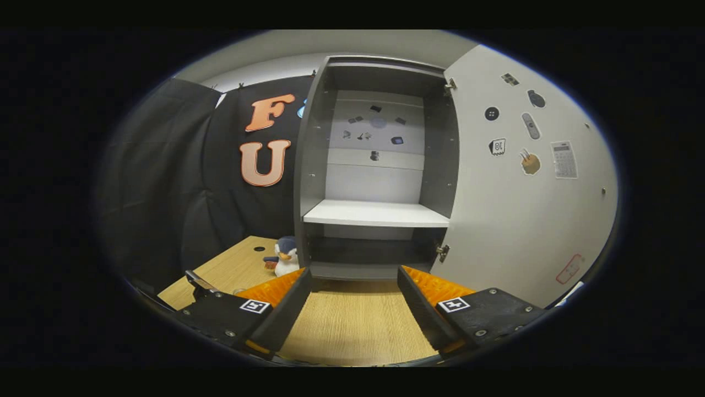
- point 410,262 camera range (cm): 58.0
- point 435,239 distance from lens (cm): 52.3
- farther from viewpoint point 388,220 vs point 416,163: point 416,163
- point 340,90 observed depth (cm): 70.2
